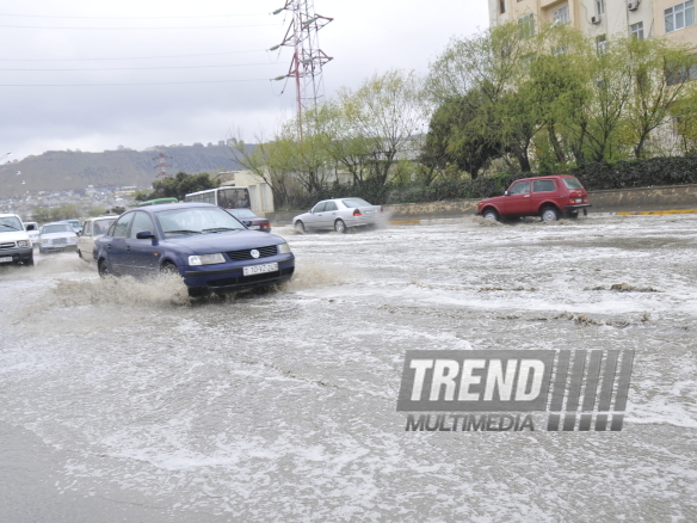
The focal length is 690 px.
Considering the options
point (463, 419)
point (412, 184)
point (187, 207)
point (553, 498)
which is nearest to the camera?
point (553, 498)

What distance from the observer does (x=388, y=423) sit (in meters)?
4.16

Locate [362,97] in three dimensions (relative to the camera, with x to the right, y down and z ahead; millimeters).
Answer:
(752, -8982, 37557)

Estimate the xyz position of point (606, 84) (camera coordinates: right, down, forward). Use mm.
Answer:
(10200, -6997, 27006)

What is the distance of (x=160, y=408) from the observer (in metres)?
4.71

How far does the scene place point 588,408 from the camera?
4233mm

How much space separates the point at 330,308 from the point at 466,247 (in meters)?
8.10

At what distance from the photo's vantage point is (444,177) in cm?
3724

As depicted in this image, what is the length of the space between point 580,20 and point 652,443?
4277 centimetres

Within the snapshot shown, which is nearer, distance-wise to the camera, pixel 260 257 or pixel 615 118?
pixel 260 257

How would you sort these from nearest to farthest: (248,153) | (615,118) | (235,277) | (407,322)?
(407,322) < (235,277) < (615,118) < (248,153)

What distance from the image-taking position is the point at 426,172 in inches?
1486

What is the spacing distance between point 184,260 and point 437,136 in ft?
90.9

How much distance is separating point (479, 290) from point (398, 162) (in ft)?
101

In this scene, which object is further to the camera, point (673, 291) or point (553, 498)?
point (673, 291)

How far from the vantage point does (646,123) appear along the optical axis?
88.4 feet

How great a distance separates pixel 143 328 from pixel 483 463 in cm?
526

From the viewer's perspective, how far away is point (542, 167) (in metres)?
31.5

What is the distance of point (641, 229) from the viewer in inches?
671

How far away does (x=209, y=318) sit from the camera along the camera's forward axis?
830cm

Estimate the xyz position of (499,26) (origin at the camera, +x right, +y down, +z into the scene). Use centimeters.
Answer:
(668, -1037, 3030)

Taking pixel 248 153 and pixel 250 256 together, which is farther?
pixel 248 153

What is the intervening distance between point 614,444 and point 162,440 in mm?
2562
